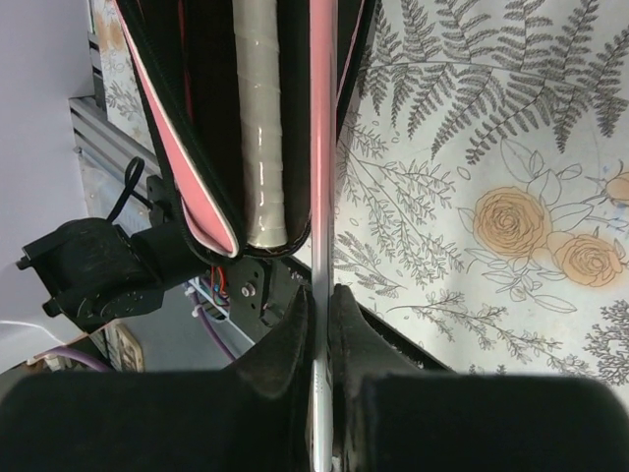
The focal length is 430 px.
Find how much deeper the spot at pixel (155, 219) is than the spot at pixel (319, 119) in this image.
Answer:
37.6 centimeters
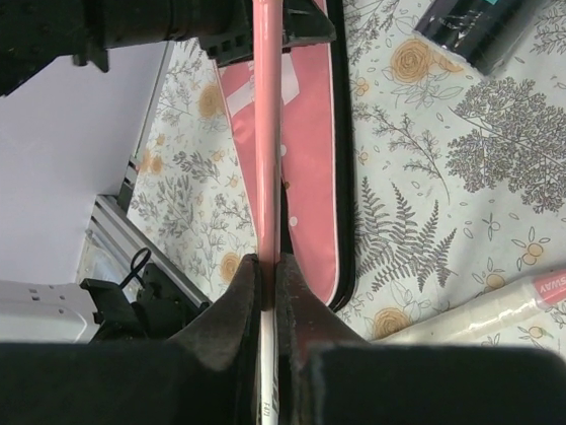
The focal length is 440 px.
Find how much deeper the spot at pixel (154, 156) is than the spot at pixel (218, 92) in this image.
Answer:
9.5 centimeters
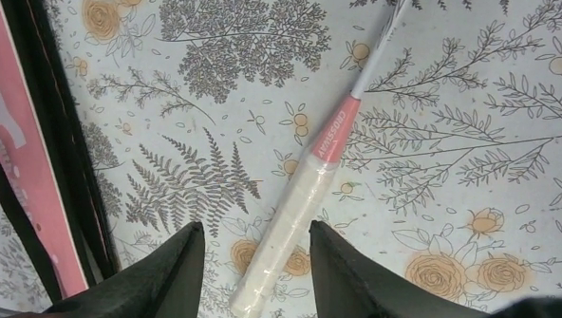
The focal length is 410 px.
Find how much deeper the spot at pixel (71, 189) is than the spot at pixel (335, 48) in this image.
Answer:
11.8 centimeters
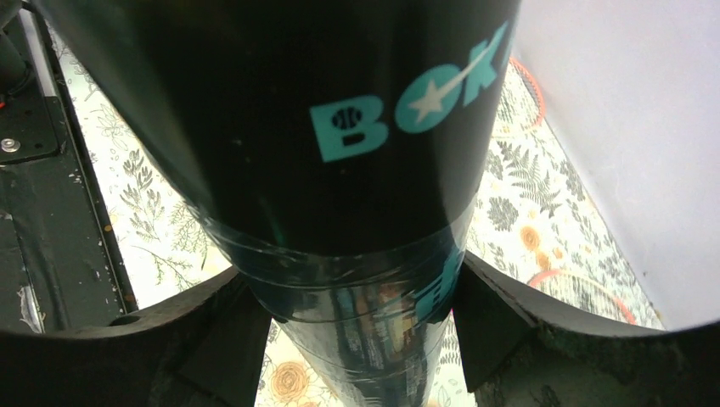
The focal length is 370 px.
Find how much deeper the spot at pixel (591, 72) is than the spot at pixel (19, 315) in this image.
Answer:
29.0 centimeters
